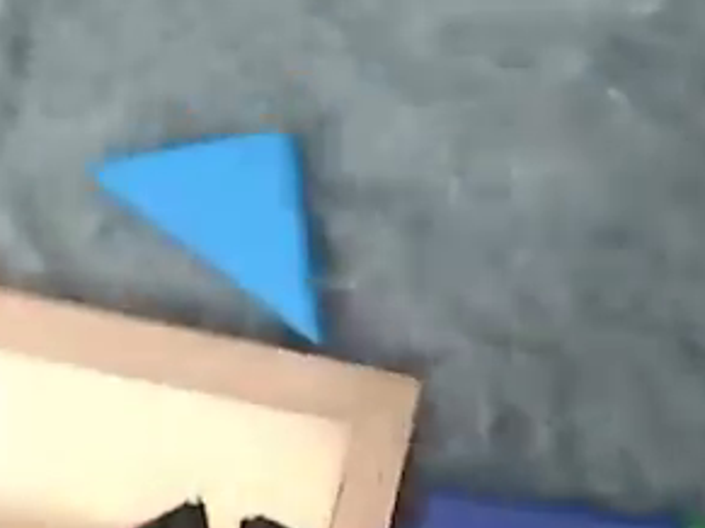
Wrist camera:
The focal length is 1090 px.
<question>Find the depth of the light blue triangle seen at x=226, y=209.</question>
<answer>roughly 17.7 cm</answer>
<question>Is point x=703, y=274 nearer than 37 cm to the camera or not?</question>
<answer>yep</answer>
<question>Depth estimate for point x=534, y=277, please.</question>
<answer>roughly 18.6 cm</answer>
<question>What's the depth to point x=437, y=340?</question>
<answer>roughly 18.5 cm</answer>
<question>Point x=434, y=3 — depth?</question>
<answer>roughly 18.9 cm</answer>
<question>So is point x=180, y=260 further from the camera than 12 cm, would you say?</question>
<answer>yep</answer>
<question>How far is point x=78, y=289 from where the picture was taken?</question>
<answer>roughly 18.4 cm</answer>
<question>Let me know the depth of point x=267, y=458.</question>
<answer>roughly 18.0 cm</answer>
